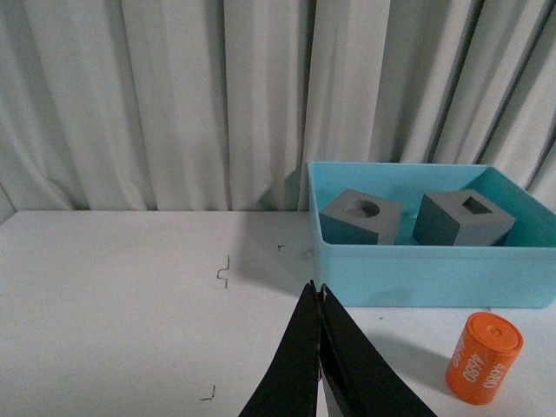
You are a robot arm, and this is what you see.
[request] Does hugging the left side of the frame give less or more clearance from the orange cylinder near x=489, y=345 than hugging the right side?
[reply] More
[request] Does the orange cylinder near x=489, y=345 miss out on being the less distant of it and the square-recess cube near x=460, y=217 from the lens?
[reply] No
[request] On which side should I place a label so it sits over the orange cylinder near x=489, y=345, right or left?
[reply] Right
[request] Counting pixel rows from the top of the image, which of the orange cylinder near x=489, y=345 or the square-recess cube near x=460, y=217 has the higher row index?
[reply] The orange cylinder
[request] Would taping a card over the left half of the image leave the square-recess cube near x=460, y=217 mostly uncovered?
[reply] Yes
